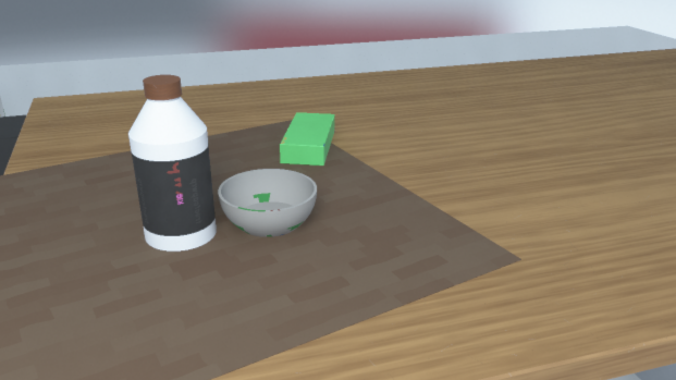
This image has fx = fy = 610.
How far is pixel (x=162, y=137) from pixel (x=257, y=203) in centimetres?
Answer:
14
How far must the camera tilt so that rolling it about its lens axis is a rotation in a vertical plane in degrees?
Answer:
26
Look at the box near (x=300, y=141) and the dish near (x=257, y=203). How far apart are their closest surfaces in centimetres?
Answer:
9
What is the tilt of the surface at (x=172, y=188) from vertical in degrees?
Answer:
0
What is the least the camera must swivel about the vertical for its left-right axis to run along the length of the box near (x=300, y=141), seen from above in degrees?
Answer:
84
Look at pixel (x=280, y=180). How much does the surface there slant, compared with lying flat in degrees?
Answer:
77
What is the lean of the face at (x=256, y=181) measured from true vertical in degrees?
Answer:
13
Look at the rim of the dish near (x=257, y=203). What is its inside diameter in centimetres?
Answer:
9
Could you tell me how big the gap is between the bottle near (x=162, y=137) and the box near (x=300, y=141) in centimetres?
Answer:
15
